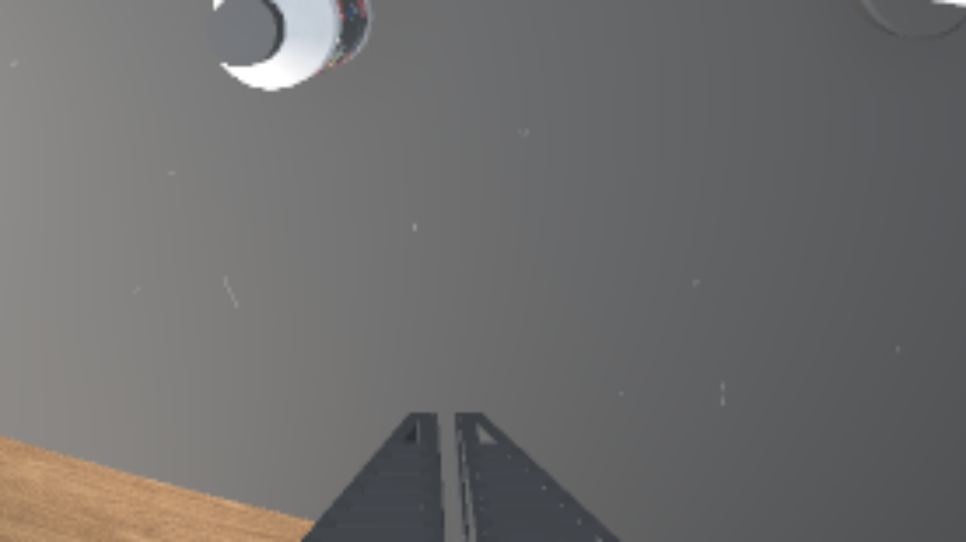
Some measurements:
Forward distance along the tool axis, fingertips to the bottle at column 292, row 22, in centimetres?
21.7 cm
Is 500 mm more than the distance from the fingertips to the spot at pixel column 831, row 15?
yes
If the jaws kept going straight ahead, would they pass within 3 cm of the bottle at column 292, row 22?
no
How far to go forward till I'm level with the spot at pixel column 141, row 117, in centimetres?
32.4 cm
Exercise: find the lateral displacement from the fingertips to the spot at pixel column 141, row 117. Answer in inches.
6.4 in left
